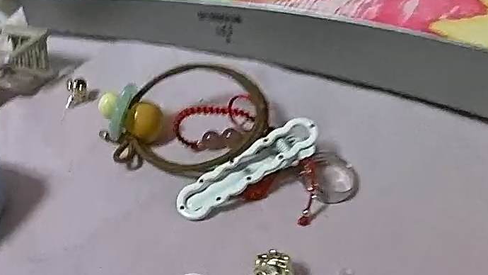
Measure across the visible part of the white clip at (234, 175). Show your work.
Physical size ≈ 5.8 cm
Endpoints: (177, 209), (317, 128)
Apparent size = sqrt((317 - 177)^2 + (209 - 128)^2) = 162 px
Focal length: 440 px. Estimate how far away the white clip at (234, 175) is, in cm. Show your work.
Distance from the camera = focal length * physical size / apparent size = 440 * 5.8 / 162 = 15.8 cm
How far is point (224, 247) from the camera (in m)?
0.143
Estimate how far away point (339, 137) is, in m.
0.175
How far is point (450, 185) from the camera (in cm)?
15.5
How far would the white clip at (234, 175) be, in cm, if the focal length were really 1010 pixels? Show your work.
Distance from the camera = focal length * physical size / apparent size = 1010 * 5.8 / 162 = 36.2 cm
